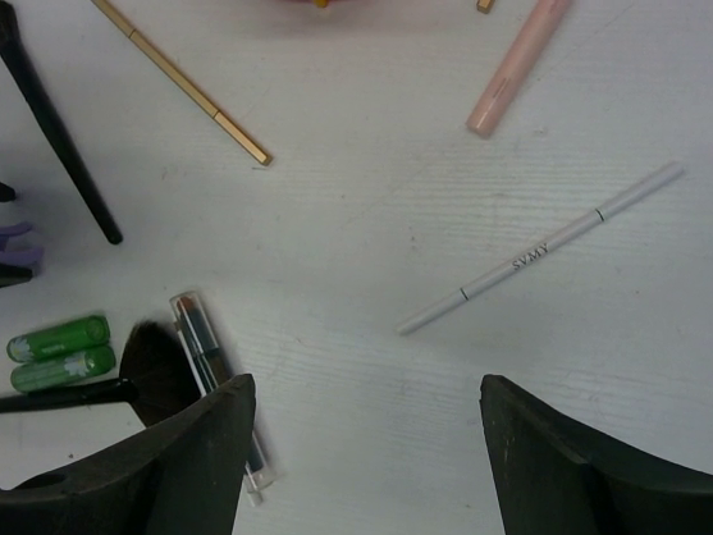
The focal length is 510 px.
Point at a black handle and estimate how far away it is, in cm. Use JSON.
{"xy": [13, 54], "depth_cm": 30.7}
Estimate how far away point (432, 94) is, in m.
0.253
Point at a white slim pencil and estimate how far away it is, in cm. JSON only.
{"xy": [664, 175], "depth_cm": 22.9}
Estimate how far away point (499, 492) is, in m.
0.129
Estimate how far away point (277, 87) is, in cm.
27.3
